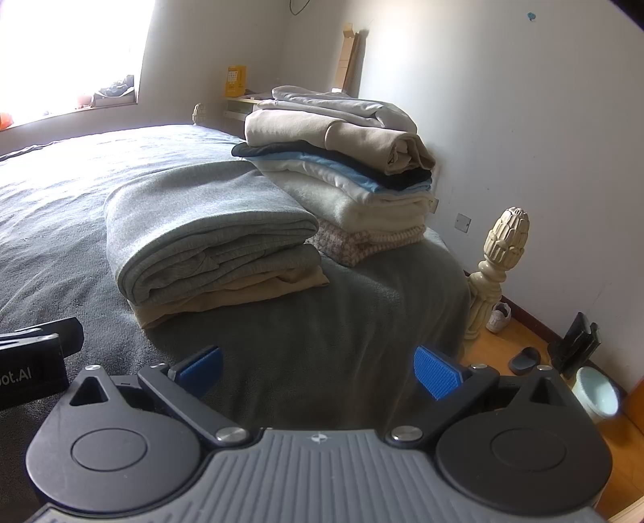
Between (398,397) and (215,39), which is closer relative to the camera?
(398,397)

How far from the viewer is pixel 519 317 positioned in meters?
1.36

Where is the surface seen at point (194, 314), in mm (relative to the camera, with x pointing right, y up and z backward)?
(-126, -36, -285)

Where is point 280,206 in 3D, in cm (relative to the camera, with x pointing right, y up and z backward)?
(-4.2, 7.8, -31.9)

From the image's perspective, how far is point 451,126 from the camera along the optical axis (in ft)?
4.43

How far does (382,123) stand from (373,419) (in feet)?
1.24

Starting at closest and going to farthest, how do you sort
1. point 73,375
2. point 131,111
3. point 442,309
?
point 73,375 < point 442,309 < point 131,111

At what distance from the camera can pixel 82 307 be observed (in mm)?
256

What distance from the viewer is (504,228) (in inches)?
19.29

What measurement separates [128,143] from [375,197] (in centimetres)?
106.4

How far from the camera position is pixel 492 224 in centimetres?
136.2

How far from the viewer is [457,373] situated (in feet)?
0.30

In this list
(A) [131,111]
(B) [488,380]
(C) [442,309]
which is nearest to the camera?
(B) [488,380]

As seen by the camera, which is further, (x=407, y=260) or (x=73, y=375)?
(x=407, y=260)

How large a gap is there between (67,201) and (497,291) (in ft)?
3.05

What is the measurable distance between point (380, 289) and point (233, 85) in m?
2.22

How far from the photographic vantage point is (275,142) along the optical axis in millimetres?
412

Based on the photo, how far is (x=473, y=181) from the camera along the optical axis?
1363 millimetres

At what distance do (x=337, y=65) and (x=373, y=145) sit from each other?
1.90m

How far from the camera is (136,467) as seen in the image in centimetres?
4.1

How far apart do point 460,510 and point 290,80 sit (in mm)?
2610

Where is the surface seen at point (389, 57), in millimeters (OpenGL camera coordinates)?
(428, 1355, -1453)

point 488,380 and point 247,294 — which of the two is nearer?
point 488,380
